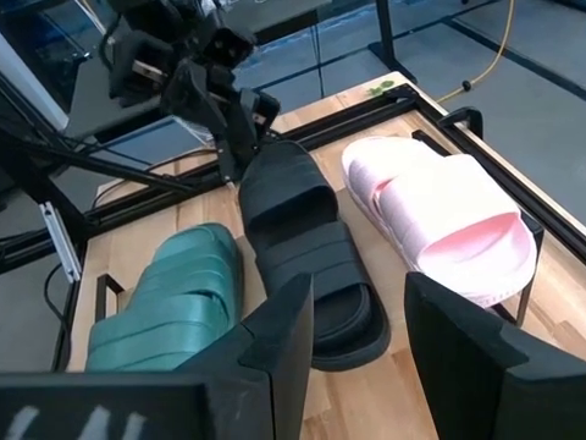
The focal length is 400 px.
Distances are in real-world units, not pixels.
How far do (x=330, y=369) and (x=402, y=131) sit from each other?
0.584 meters

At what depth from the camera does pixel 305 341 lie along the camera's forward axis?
8.9 cm

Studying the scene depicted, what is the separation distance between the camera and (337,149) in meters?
0.805

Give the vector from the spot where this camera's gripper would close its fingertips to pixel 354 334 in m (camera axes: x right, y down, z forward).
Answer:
(0.030, 0.072, 0.205)

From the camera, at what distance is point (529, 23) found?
2.839 meters

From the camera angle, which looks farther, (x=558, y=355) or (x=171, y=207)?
(x=171, y=207)

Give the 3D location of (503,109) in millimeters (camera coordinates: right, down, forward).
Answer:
(1225, -643, 2205)

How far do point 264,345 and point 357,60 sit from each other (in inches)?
134.10

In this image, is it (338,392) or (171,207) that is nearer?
(338,392)

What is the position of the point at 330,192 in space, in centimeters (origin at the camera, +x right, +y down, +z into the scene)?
(3.7, -2.6, 38.2)

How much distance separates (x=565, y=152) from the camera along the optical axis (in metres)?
1.832

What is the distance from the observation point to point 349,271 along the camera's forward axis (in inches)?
13.33

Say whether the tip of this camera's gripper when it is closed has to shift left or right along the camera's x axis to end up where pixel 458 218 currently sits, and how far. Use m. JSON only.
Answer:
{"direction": "right", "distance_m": 0.109}

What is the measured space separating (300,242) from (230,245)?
0.096 m

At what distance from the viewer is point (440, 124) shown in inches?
29.25

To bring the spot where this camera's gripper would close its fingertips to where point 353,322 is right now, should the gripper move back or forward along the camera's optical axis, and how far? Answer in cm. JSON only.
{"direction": "forward", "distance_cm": 20.6}

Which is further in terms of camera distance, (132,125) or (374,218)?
(132,125)

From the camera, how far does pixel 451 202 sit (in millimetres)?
309

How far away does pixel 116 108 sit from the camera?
117.2 centimetres

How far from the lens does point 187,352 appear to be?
0.935 feet

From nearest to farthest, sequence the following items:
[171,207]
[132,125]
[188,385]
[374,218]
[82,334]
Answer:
[188,385] < [374,218] < [82,334] < [171,207] < [132,125]

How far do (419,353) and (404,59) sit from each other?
326.2 centimetres

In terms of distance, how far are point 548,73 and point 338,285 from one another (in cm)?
268.8

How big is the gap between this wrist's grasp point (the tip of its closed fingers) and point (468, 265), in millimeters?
221

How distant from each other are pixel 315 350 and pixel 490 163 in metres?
0.501

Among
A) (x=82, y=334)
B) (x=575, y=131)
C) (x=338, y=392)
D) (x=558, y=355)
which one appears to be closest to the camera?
(x=558, y=355)

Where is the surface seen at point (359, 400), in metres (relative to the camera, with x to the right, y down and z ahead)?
(0.077, 0.207, 0.450)
